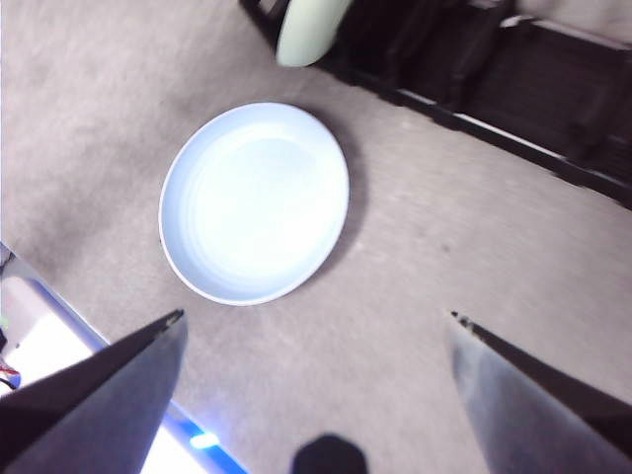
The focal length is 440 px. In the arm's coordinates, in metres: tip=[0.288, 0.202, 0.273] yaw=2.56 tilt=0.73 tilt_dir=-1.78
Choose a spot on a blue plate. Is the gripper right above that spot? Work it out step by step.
Blue plate: at (254, 202)
Where the gripper would land: (416, 355)
Error right in the image: about -0.151 m
Error up in the image: about 0.145 m
Image right, in the arm's axes = (cos(yaw), sin(yaw)) = (cos(2.56), sin(2.56)) = (-0.836, 0.549)
Image up, in the arm's axes = (-sin(yaw), cos(yaw)) = (-0.549, -0.836)
Move = error right * image right + error up * image up = -0.151 * (-0.836, 0.549) + 0.145 * (-0.549, -0.836) = (0.047, -0.204) m
Goal = tip + move = (0.288, 0.202) + (0.047, -0.204) = (0.335, -0.002) m
Distance to move = sqrt(0.047^2 + (-0.204)^2) = 0.209 m
Lined up (within 0.02 m)? 0.209 >= 0.02, so no
